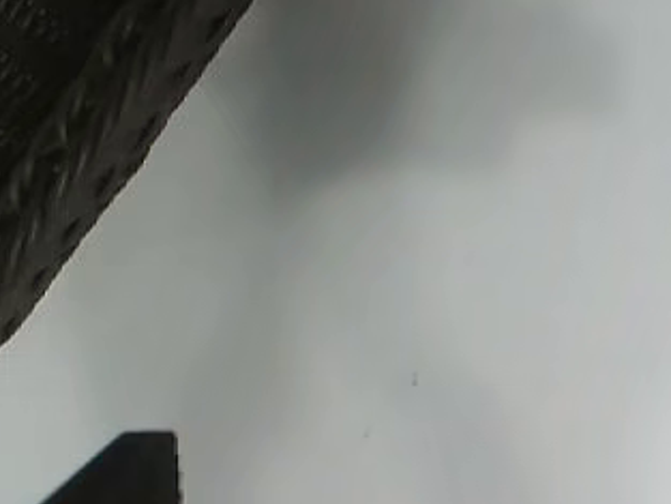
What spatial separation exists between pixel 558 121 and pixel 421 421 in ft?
0.316

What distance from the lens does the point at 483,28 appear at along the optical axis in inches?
12.40

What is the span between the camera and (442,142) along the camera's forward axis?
31.9 cm

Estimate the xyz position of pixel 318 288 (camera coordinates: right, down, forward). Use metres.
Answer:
(-0.005, 0.011, 0.332)

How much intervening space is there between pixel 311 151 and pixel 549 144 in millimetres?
72

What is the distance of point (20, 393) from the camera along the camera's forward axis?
0.362m

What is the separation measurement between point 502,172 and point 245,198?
0.262 feet

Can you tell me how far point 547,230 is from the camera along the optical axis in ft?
1.019

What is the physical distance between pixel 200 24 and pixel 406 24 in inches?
3.68

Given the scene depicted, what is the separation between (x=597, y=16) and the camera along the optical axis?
1.001 ft

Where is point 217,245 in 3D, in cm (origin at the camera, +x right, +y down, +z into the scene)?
(-3.6, -0.2, 34.1)

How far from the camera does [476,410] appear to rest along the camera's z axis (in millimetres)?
318

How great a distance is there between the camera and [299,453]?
1.098ft

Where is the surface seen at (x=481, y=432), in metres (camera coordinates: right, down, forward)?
(0.042, 0.052, 0.318)

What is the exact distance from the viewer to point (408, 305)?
0.323 m

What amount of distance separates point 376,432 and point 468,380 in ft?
0.105

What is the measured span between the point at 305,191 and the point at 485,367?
75mm

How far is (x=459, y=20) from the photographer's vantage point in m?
0.317
